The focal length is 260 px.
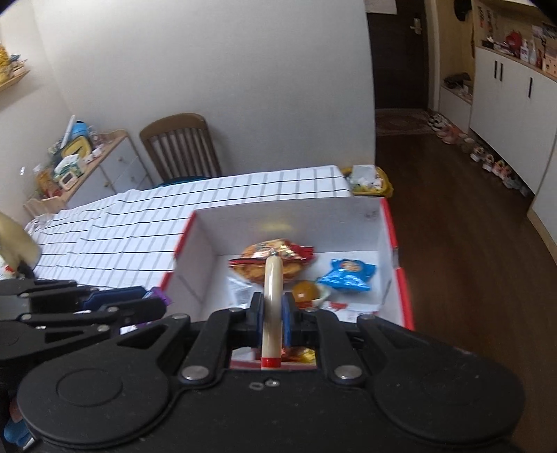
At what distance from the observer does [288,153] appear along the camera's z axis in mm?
1279

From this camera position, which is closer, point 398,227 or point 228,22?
point 228,22

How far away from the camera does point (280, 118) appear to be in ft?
3.761

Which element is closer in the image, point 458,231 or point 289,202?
point 289,202

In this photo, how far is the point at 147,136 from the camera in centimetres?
117.6

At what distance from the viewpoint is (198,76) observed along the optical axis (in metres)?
0.989

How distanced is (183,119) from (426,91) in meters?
2.611

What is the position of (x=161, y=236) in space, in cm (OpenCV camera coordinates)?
(-24.3, -0.4, 52.7)

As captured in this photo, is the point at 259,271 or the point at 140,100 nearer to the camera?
the point at 259,271

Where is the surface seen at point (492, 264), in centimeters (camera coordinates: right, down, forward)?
(118.5, 14.4, 102.8)

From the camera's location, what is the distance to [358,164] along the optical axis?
129.6cm

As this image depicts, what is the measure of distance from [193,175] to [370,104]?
3.208ft

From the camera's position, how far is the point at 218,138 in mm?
1233

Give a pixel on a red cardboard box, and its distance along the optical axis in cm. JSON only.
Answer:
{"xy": [400, 278], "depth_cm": 23.6}

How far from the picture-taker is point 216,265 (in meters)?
0.435

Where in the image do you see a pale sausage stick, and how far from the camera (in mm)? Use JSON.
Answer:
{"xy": [272, 296], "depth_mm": 141}

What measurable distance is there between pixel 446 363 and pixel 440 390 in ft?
0.041

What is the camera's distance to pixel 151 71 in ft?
3.120

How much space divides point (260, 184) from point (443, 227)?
123.6cm
